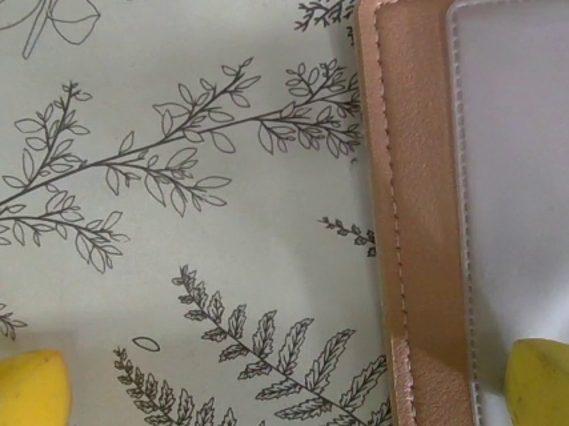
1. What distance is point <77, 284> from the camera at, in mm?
Estimated at 98 millimeters.
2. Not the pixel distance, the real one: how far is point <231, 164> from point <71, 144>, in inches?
1.2 inches
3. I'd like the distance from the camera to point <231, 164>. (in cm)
Maybe 9.6 centimeters.
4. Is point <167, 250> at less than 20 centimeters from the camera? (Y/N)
Y
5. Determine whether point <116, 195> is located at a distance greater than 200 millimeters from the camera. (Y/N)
N
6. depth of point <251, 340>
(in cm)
Approximately 9.9 centimeters.
